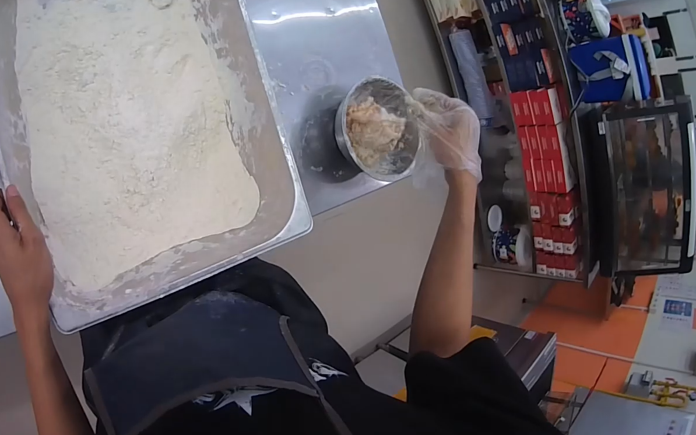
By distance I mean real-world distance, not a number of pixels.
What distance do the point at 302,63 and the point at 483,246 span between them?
6.247 feet

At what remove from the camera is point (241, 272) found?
1.439 feet

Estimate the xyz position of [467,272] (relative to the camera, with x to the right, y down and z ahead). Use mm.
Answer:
(153, 71, 440)

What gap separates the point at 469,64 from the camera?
1845 millimetres

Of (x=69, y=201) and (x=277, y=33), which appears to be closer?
(x=69, y=201)

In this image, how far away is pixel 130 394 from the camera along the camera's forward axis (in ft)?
0.65

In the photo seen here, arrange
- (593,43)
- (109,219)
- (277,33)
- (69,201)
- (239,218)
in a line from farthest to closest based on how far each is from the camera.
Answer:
(593,43) → (277,33) → (239,218) → (109,219) → (69,201)

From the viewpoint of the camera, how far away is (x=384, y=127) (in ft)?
1.96

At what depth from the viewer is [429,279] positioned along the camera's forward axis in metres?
0.46

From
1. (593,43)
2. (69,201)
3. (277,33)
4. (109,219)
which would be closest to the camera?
(69,201)

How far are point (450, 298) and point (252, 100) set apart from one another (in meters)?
0.35

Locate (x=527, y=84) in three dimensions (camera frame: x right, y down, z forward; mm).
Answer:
(931, -646, 1574)

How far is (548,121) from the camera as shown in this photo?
1.55 metres

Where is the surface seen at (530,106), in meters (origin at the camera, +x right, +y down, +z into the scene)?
(0.950, -0.546, 1.609)

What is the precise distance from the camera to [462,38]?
5.971 ft

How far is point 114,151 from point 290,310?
12.10 inches

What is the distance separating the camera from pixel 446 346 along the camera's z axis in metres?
0.43

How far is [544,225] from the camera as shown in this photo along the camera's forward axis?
178.8 centimetres

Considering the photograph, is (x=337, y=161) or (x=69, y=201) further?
(x=337, y=161)

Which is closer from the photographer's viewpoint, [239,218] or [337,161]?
[239,218]

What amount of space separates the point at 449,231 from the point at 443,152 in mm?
98

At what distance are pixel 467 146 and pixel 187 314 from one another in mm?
377

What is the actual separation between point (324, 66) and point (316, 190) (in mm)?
223
